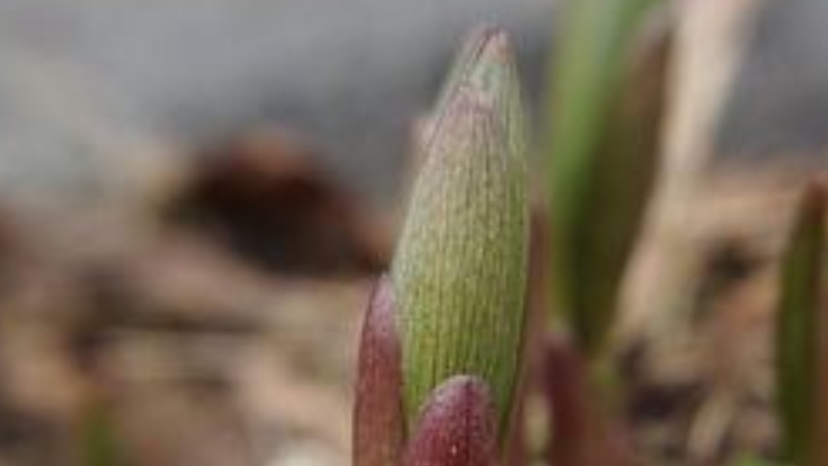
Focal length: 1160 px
1. Please tell me the depth of the pointed green tip located at (464,256) as seen from the camera. (Unit: centimeters)
The pointed green tip located at (464,256) sits about 8.5 centimetres away.
2. How far into the scene is the emerging sprout located at (434,447), counting from the camera? (Unit: centimeters)
Roughly 8.2 centimetres.
3. Does the surface at (450,360) lie beyond 20 centimetres of the camera? Return a boolean.
False
4. How far does the emerging sprout located at (434,447) sit from the pointed green tip located at (464,256)? (Unit: centimeters)
Somewhere around 1.4 centimetres.
5. What's the depth of the surface at (487,306) in this frame? (Unit: centimeters)
Close to 8.4 centimetres.
6. Distance of the surface at (477,460) from the lens? (Unit: centimeters)
I'd estimate 8.3 centimetres.
7. Depth to the surface at (450,276), please. (Unit: centimeters)
It's roughly 8.4 centimetres from the lens.
